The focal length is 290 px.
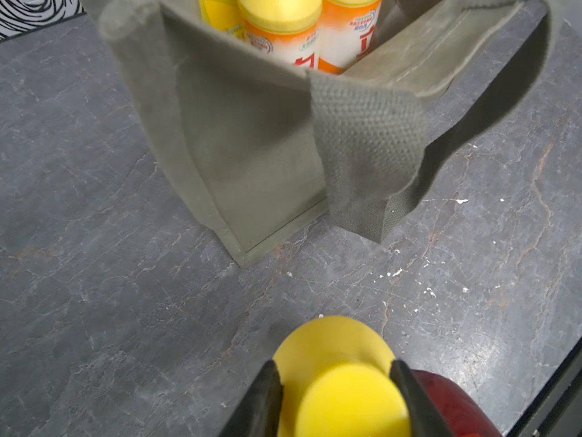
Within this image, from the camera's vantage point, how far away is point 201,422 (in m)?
0.281

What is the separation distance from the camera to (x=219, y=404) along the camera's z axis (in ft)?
0.935

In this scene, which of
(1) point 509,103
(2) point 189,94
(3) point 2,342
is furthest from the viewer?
(3) point 2,342

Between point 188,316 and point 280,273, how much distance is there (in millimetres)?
97

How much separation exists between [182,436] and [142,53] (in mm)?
303

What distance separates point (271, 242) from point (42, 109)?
327mm

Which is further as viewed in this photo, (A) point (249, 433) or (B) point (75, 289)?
(B) point (75, 289)

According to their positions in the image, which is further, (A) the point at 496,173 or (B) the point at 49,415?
(A) the point at 496,173

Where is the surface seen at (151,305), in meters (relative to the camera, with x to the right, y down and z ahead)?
(-0.135, 0.080, 0.317)

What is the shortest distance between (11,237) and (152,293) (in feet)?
0.517

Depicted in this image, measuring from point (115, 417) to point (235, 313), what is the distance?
0.123m

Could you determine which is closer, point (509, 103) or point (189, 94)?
point (189, 94)

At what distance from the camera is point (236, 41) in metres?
0.074

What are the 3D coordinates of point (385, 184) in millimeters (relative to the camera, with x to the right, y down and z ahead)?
(39, -13, 112)

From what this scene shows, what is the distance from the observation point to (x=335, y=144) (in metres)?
0.097

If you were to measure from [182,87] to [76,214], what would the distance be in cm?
32.5

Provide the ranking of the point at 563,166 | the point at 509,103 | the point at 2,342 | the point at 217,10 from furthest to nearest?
the point at 563,166
the point at 2,342
the point at 217,10
the point at 509,103

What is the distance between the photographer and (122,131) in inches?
15.22

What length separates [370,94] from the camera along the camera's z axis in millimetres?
88

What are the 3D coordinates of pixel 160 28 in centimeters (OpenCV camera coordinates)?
(-2.9, -4.1, 7.0)

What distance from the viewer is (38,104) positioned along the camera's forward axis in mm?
402

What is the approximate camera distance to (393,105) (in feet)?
0.290

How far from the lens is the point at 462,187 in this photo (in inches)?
13.52
